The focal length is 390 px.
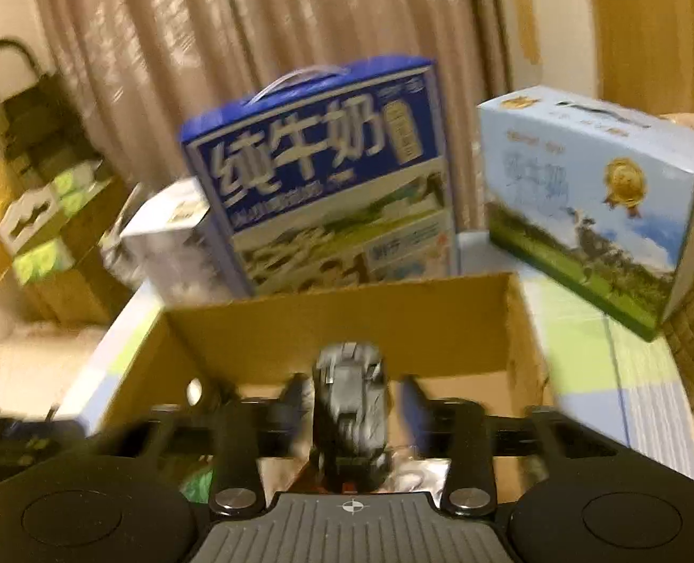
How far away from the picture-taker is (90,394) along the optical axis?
0.483m

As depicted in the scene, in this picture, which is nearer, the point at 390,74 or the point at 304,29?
the point at 390,74

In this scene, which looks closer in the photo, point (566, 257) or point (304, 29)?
point (566, 257)

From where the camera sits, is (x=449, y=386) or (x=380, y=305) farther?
(x=449, y=386)

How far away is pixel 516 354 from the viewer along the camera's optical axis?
29.9 centimetres

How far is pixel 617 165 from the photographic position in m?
0.292

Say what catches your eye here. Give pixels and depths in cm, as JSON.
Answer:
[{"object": "light blue milk case", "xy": [593, 197], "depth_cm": 33.6}, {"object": "blurred grey toy car", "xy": [351, 405], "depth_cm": 12.5}, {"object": "open cardboard box", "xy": [343, 330], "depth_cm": 35.4}, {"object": "tall dark blue milk case", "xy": [332, 176], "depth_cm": 33.2}]

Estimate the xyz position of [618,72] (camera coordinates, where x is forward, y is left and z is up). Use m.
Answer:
(0.366, -0.341, 0.268)

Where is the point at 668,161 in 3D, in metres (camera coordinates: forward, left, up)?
(0.239, -0.266, 0.102)

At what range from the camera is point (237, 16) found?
3.629 ft

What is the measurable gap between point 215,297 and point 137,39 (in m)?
1.421

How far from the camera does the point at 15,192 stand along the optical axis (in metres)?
1.184

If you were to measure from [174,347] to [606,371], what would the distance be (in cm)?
44.1

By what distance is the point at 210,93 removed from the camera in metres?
1.355

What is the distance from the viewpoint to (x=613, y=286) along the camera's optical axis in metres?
0.358

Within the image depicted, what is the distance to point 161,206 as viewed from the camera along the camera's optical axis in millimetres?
440

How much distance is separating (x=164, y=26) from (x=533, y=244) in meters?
1.495

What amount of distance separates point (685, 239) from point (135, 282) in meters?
1.252
